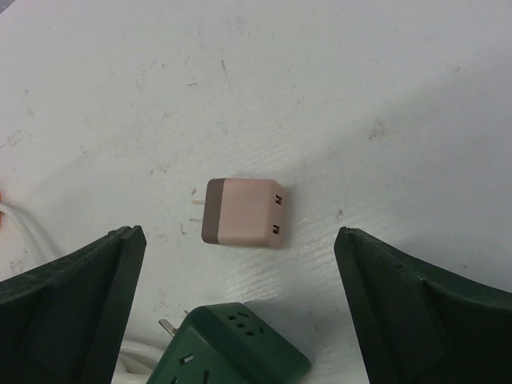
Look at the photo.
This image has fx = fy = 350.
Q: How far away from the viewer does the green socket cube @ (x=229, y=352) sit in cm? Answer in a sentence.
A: The camera is 15.7 cm from the green socket cube @ (x=229, y=352).
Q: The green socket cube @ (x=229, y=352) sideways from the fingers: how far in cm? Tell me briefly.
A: About 0.4 cm to the left.
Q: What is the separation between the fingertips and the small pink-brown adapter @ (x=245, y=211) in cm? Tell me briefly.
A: About 5.6 cm straight-line.
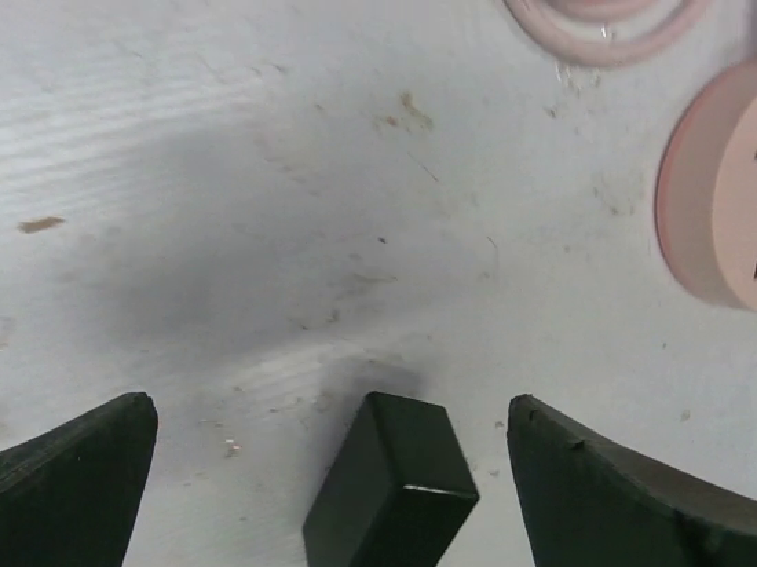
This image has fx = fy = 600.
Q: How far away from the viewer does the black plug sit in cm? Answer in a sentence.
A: The camera is 18.1 cm from the black plug.
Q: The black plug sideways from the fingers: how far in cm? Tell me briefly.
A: About 1.7 cm to the right.
